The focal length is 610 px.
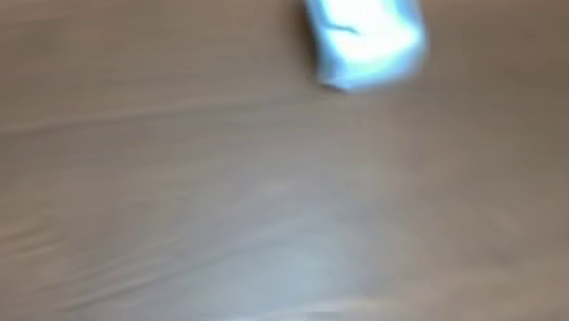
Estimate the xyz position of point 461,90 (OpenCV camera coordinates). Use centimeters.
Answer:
(19.7, -7.8, 66.7)

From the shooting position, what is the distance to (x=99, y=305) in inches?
20.36

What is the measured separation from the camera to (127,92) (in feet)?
1.98

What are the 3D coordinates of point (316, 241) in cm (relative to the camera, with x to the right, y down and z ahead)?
(3.0, 7.6, 56.9)

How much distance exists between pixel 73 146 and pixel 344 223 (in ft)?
0.87

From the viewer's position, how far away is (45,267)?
0.52 m

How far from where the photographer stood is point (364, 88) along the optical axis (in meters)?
0.65

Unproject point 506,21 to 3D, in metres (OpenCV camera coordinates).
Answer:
(0.267, -0.167, 0.719)

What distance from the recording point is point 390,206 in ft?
1.96

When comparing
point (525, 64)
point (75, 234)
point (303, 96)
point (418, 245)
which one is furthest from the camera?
point (525, 64)

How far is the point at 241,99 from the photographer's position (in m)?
0.62

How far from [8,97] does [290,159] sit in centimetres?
27.3

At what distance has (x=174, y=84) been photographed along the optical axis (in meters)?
0.61

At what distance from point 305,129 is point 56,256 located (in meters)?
0.26

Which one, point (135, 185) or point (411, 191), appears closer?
point (135, 185)

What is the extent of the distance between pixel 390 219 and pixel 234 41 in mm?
247

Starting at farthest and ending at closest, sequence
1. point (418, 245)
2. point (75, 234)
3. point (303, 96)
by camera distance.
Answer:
1. point (303, 96)
2. point (418, 245)
3. point (75, 234)

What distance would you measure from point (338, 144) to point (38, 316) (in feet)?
1.04

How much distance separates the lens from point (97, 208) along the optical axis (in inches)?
21.71

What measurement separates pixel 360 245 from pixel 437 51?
253 millimetres

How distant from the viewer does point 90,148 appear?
1.881 feet

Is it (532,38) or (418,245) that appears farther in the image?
(532,38)

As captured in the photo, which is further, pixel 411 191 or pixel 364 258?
pixel 411 191
